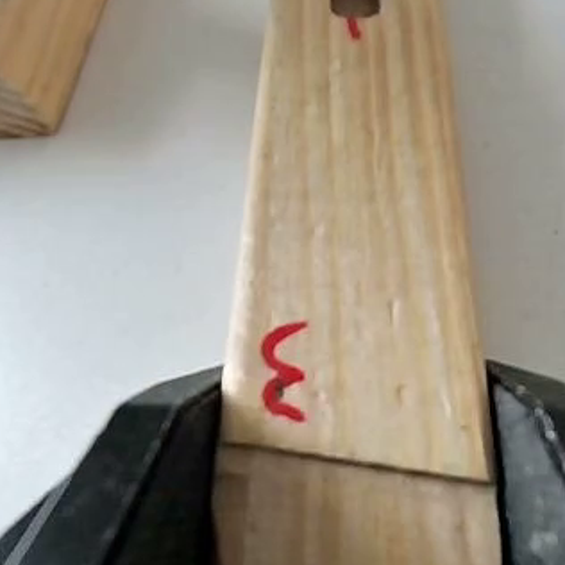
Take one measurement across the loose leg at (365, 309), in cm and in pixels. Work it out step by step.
True span ≈ 3.9 cm
Endpoints: (232, 311), (472, 308)
Span in the image = √((472 − 232)² + (311 − 308)²) = 240 px
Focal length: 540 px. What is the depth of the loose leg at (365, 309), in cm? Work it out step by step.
Depth = focal length × true span ÷ span in the image = 540 × 3.9 ÷ 240 = 8.8 cm
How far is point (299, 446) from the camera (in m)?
0.078
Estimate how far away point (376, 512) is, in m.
0.075
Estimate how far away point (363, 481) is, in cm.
7.6
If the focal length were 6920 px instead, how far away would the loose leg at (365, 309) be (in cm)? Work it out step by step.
Depth = focal length × true span ÷ span in the image = 6920 × 3.9 ÷ 240 = 112.5 cm
